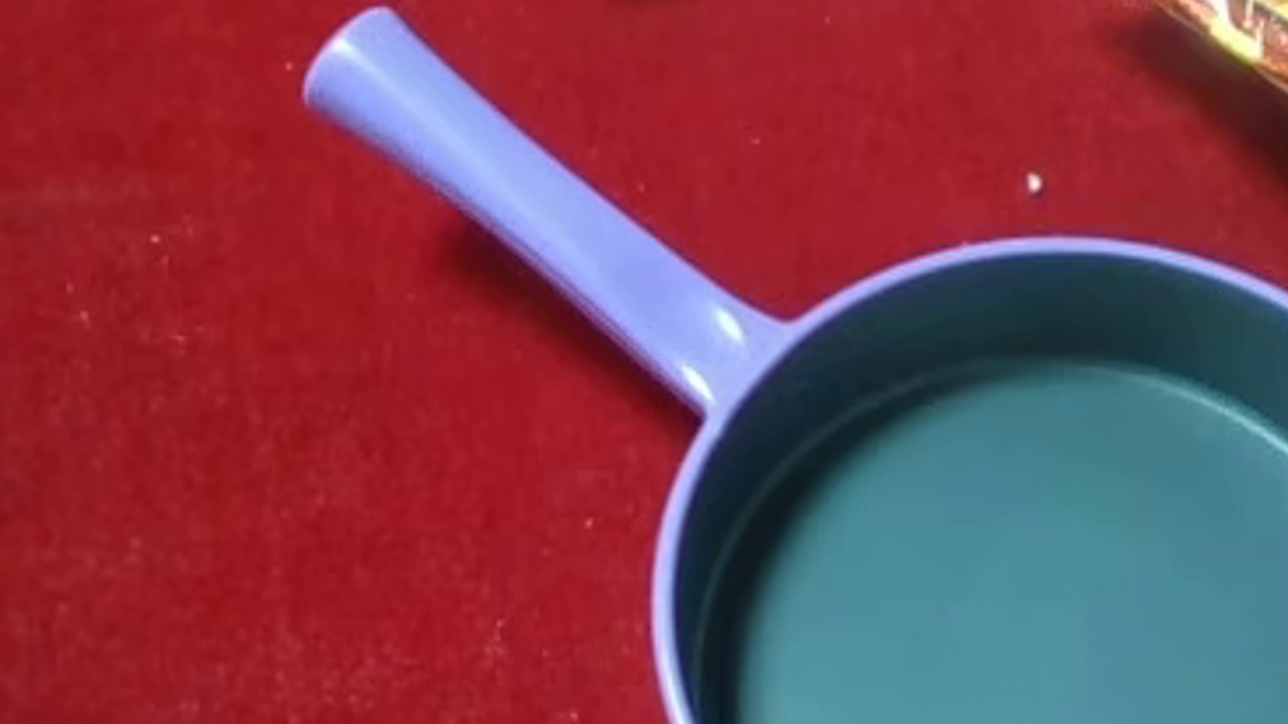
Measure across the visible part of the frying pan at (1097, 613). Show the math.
Real size ≈ 12.8 cm
Edge pixels: (652, 619), (1262, 283)
Size in pixels = √((1262 − 652)² + (619 − 283)²) = 696 px
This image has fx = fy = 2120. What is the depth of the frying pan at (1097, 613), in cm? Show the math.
Depth = focal length × real size / size in pixels = 2120 × 12.8 / 696 = 39.0 cm
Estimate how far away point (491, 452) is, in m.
0.414
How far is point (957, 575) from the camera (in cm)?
39.5
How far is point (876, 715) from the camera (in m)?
0.380
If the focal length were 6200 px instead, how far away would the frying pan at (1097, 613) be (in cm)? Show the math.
Depth = focal length × real size / size in pixels = 6200 × 12.8 / 696 = 114.0 cm
